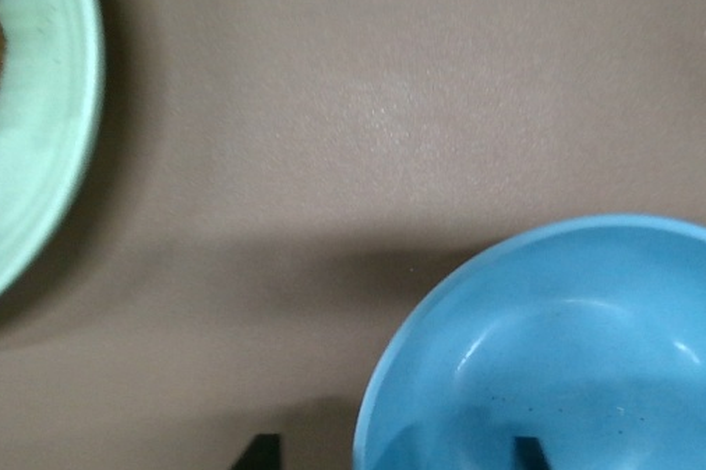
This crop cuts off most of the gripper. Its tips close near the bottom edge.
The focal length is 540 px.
**Identify whether the end effector should move up or down in the wrist image to point at the blue bowl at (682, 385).
Options: down | up**
up

**Moving forward 30 mm along where it's aimed, does the hand stay short of the blue bowl?
Options: Yes | No**
No

**left or right of the gripper, the blue bowl?
Options: left | right**
right

